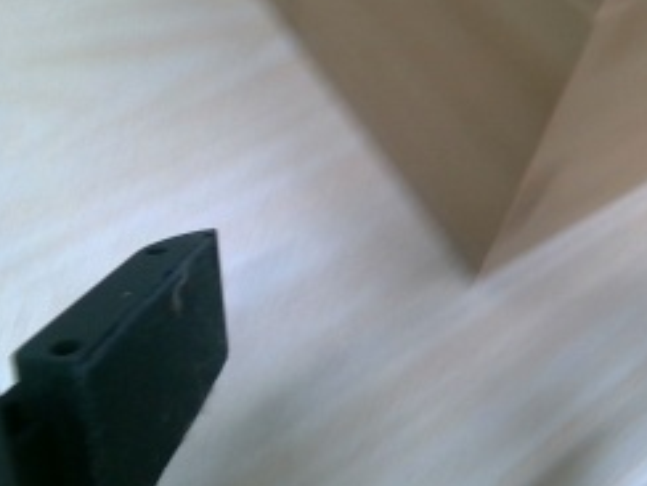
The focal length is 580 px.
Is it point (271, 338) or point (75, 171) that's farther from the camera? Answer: point (75, 171)
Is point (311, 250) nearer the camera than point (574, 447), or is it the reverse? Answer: point (574, 447)
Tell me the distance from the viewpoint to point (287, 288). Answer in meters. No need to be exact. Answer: 0.13
